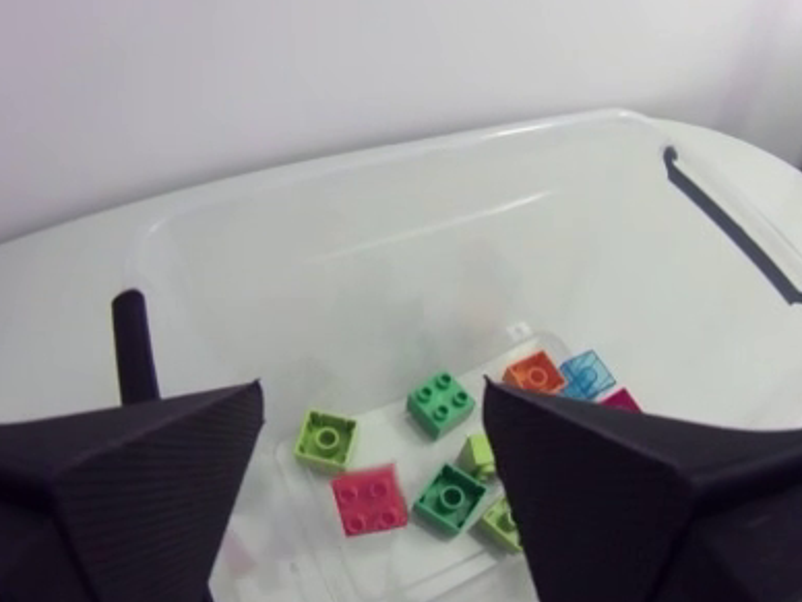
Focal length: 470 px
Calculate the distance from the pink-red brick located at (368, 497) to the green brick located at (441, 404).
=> Around 0.075 metres.
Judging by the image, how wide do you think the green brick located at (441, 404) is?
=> Around 0.036 metres.
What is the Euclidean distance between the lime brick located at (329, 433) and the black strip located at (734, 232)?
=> Around 0.258 metres.
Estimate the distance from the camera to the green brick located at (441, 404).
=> Around 0.281 metres.
